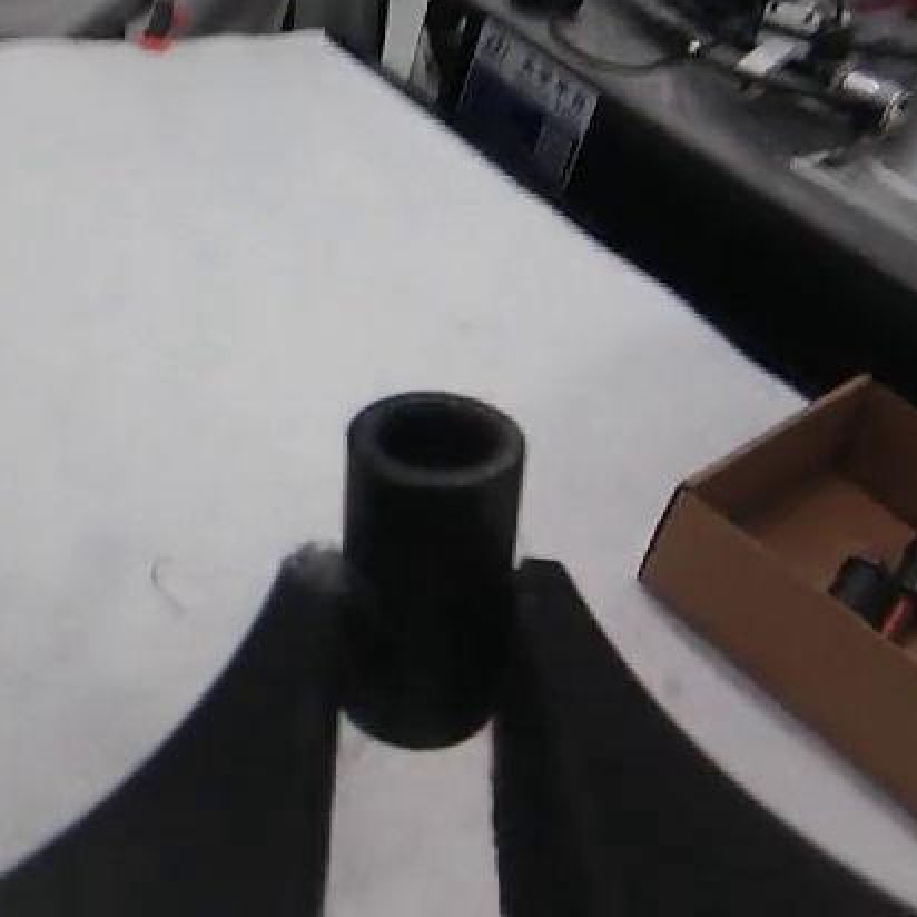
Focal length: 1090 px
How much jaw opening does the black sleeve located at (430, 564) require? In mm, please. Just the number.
17
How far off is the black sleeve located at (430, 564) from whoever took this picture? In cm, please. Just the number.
10
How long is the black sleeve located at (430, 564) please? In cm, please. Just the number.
4
